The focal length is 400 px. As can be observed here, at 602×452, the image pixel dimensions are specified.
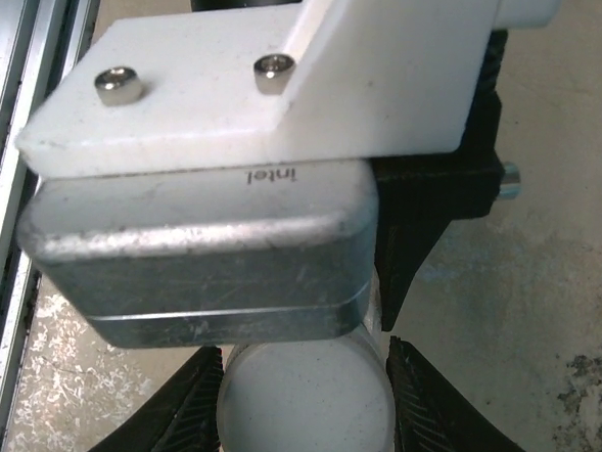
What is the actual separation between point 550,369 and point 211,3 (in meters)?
0.327

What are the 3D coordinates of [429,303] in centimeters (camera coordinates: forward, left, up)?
(28.5, -9.2, -5.5)

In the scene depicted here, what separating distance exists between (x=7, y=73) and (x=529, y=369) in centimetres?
41.4

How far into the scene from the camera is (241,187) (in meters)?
0.043

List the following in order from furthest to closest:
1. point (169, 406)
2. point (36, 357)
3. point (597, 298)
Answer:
point (597, 298) > point (36, 357) > point (169, 406)

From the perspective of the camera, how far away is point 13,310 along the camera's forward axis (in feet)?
0.809

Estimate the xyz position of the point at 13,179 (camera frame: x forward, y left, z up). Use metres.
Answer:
(0.250, 0.182, 0.029)

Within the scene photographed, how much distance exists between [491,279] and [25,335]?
12.46 inches

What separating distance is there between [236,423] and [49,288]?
234 millimetres

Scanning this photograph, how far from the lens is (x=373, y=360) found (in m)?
0.080

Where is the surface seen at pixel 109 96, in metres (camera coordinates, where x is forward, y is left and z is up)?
(0.047, 0.023, 0.015)

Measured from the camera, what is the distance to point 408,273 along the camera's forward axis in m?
0.130

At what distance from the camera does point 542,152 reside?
0.309 meters

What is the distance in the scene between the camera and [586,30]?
1.066ft

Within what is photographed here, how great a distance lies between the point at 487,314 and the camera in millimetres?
291

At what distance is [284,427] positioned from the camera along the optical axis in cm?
8.7

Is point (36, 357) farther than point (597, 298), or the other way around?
point (597, 298)

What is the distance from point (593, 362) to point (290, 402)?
317 mm

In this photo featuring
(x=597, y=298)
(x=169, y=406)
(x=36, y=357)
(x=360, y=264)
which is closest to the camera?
(x=360, y=264)

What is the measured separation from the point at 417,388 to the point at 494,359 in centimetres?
25.4

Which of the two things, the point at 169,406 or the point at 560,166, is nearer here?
the point at 169,406

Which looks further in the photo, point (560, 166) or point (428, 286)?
point (560, 166)

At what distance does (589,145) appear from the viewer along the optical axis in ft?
1.037
